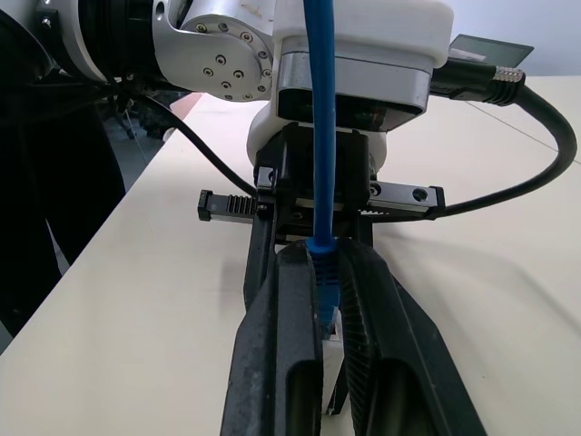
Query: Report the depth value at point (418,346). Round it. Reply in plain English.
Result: In this image, the depth of point (418,346) is roughly 6 centimetres.
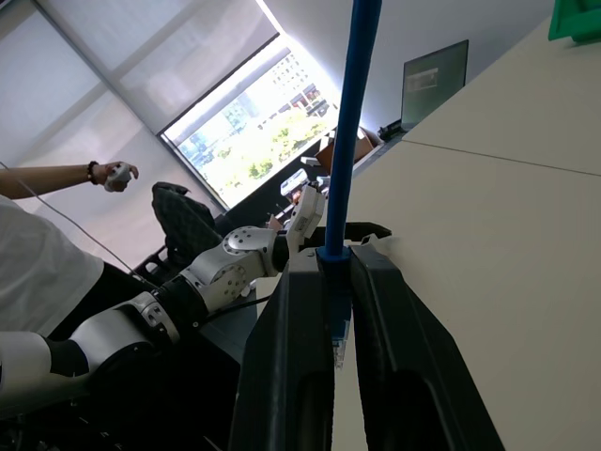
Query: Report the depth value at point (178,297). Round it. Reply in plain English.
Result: In this image, the depth of point (178,297) is roughly 36 centimetres.
